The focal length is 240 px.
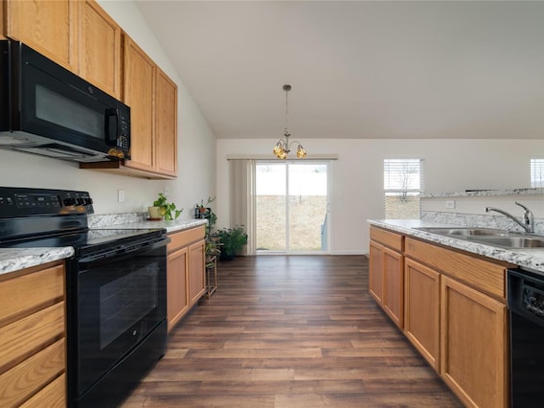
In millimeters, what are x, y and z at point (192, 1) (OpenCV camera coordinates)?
(-782, -2035, 2448)

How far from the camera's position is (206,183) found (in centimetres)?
432

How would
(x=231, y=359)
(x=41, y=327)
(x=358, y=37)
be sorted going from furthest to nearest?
(x=358, y=37)
(x=231, y=359)
(x=41, y=327)

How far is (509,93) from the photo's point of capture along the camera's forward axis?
11.5 feet

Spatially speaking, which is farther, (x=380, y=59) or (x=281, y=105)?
(x=281, y=105)

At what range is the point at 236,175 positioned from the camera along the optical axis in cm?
486

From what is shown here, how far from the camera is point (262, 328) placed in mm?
2072

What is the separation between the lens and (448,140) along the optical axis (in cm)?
473

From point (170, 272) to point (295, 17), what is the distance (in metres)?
2.81

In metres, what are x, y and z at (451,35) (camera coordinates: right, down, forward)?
(2.08, -1.94, 2.65)

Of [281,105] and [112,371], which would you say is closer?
[112,371]

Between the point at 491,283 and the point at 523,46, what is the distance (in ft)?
11.8

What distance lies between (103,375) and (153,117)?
181 centimetres

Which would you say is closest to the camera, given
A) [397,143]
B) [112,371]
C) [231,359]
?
[112,371]

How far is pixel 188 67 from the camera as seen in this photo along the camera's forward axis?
10.6 feet

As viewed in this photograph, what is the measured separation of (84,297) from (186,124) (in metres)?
2.87

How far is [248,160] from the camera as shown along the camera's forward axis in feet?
15.9

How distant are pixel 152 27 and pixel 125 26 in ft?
1.80

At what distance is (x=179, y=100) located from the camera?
10.9ft

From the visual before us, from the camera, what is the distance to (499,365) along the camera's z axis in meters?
0.92

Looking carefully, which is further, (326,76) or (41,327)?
(326,76)

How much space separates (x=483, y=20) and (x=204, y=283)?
417 centimetres

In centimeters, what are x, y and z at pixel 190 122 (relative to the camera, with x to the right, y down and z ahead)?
(-120, -122, 362)
